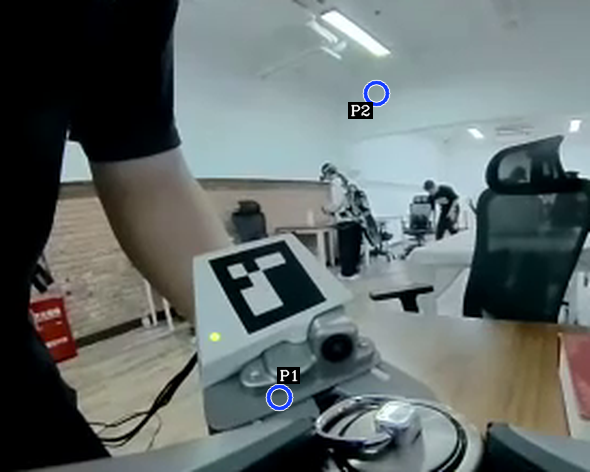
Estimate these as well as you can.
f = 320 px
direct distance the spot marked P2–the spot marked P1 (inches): 199
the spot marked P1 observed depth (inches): 6
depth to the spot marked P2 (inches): 179
